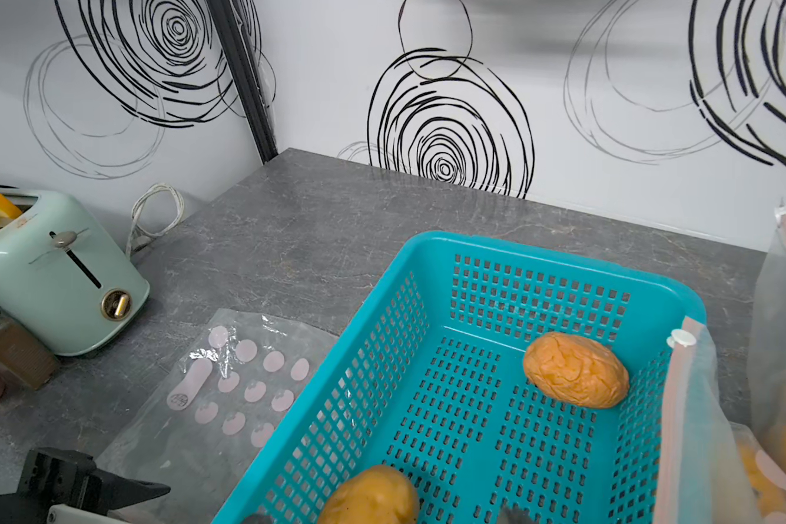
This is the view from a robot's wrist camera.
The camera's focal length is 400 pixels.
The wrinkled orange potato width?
0.058 meters
